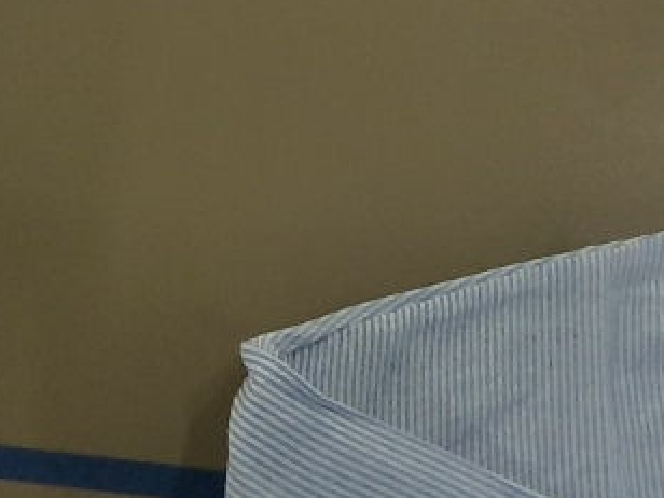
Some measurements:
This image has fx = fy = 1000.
Point (184, 29) or point (339, 490): which one is farther away from the camera? Tell me briefly. That's point (184, 29).
Point (266, 404) or point (395, 192): which one is farther away from the camera? Tell me briefly. That's point (395, 192).
Estimate how far from the lens point (611, 479) is. In cm, please. Tell me briefly. About 31.9 cm.
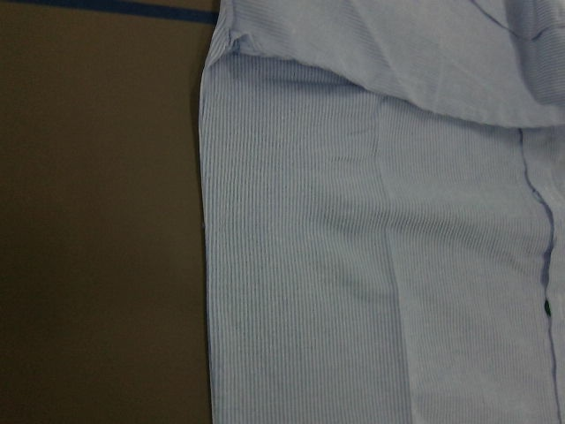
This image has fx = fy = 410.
Point (26, 243) or point (408, 181): which one is farther away from the camera? Tell me briefly. That's point (408, 181).
Estimate how far from the lens point (186, 405) is. In cm, please. Tell me briefly. About 23.7 cm.
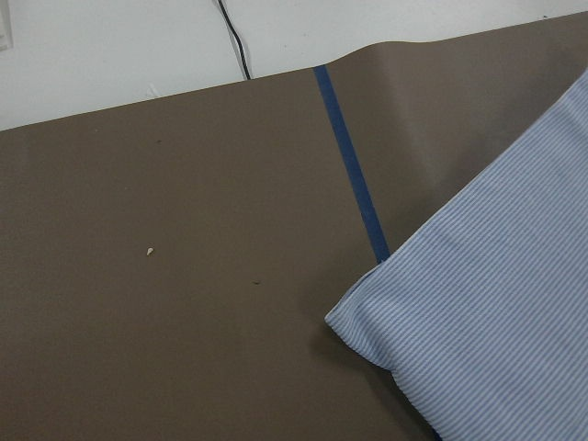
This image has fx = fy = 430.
Point (195, 24) or point (135, 132): which one is farther away from the camera? Tell me briefly. That's point (195, 24).
Estimate how far from the lens point (218, 317) is. In cm, please. Tell me briefly. About 27.5 cm.
